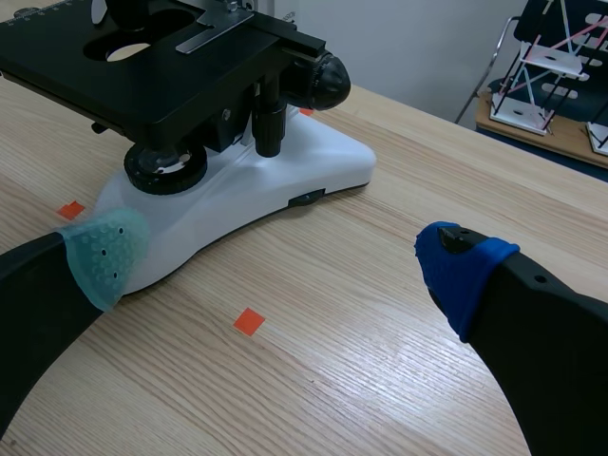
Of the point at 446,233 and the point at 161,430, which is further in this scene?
the point at 161,430

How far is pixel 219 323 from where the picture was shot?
12.12 inches

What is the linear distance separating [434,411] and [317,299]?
127 mm

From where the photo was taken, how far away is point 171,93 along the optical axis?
0.619ft

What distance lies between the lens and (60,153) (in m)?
0.411

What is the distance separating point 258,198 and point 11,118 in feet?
1.111

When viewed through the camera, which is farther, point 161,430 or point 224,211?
point 224,211

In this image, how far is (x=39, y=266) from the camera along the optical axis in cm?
8.1

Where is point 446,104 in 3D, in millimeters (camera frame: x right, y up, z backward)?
(544, 482, -1471)

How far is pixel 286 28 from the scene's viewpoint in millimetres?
249

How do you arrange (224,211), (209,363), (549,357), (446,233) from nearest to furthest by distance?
(549,357), (446,233), (209,363), (224,211)

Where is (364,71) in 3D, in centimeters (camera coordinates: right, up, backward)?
(19.1, 54.6, -130.9)

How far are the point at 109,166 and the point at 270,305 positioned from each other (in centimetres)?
24.3

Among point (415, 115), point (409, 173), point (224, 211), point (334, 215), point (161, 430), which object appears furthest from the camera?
point (415, 115)

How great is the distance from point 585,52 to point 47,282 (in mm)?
1325

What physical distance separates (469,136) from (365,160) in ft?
0.667

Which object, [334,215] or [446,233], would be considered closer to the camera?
[446,233]

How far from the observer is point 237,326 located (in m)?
0.308

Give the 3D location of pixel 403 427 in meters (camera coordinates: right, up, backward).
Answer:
(0.069, -0.150, -0.273)

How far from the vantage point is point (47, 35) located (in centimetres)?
21.3

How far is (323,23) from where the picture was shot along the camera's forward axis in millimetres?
1155

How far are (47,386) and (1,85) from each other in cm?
42.0

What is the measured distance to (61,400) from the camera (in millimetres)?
260
